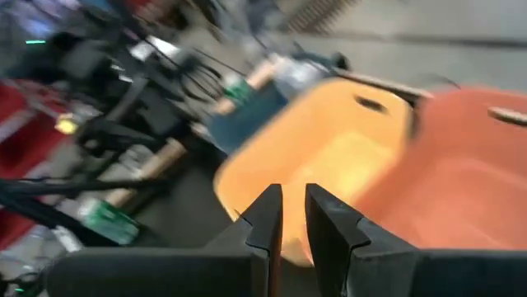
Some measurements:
How much approach distance remains between the fingertips and the orange bin at (332, 141)?
15.5 inches
Operator question: is the orange bin at (332, 141) to the gripper's left in this view? (Y/N)
N
